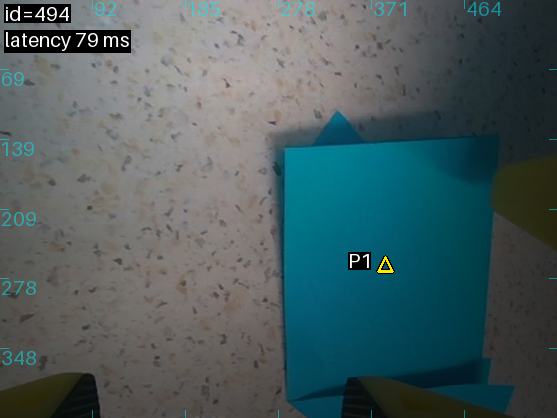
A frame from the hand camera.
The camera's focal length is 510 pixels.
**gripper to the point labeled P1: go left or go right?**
right

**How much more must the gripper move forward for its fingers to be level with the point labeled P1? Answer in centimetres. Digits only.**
10.2

